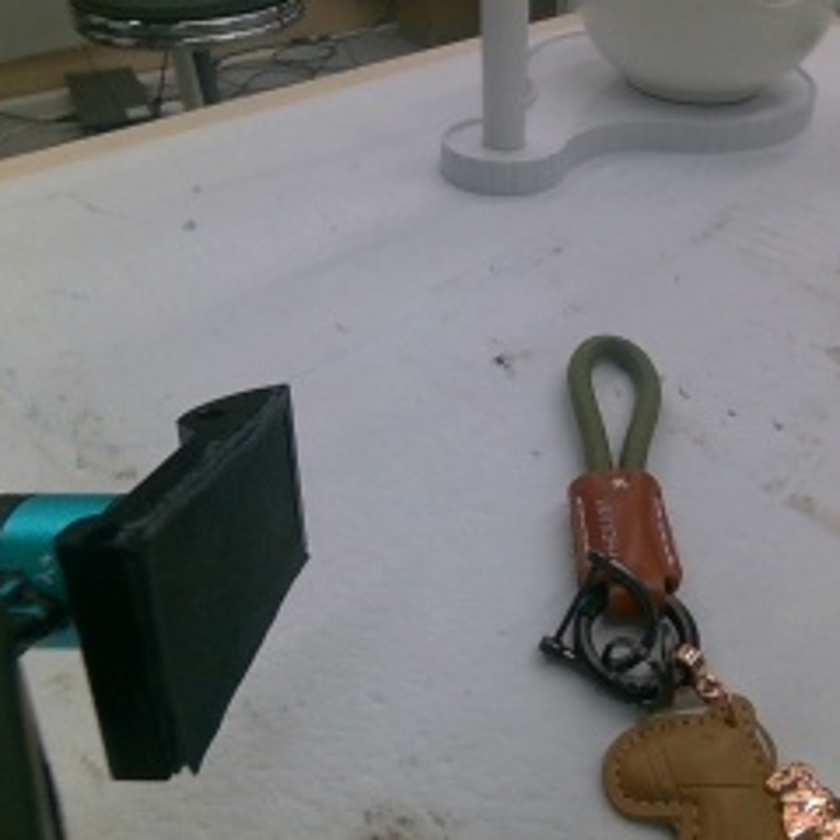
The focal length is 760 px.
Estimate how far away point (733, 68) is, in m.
0.370
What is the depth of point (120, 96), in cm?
203.0
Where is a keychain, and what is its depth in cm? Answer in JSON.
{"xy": [691, 778], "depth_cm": 14.4}
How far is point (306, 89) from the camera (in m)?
0.444
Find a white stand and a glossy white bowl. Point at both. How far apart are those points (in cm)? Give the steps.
White stand: at (505, 159), depth ≈ 33.7 cm
Glossy white bowl: at (698, 50), depth ≈ 36.3 cm
Gap across the image ≈ 11.0 cm
Depth gap = 36.3 − 33.7 = 2.6 cm
Distance = √(gap across the image² + depth gap²) = √(11.0² + 2.6²) = 11.3 cm
